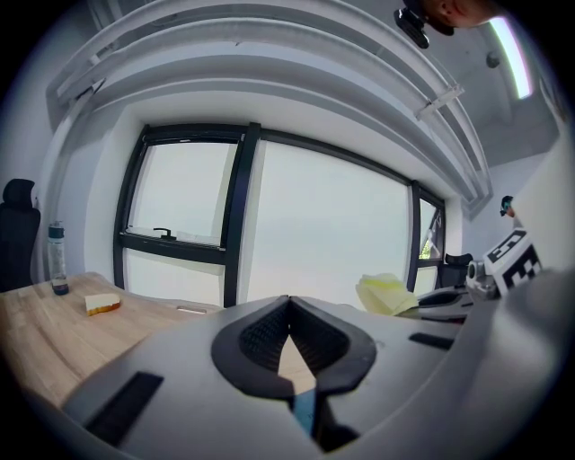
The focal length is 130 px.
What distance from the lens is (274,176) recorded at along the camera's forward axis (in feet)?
2.98

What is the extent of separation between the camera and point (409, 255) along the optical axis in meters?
1.13

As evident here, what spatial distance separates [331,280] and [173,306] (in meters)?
0.97

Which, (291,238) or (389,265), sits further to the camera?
(389,265)

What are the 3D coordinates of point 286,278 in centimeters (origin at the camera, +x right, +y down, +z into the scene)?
(-0.1, 33.0, 89.8)

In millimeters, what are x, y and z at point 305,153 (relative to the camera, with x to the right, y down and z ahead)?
(150, -591, 958)

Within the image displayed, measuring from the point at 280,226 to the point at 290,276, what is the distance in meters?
0.35

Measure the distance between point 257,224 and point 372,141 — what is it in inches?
40.48

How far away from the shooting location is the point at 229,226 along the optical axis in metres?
0.73

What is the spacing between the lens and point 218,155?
810 millimetres

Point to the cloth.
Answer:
(389, 292)

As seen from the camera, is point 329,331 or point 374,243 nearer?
point 329,331

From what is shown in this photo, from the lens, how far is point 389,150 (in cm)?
83.0

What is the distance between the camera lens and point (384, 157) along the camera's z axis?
3.083 feet

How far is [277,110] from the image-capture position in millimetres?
667

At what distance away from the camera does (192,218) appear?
0.79 m

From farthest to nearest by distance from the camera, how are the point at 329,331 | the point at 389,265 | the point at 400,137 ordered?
the point at 389,265 > the point at 400,137 > the point at 329,331

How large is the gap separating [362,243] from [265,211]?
2.664ft
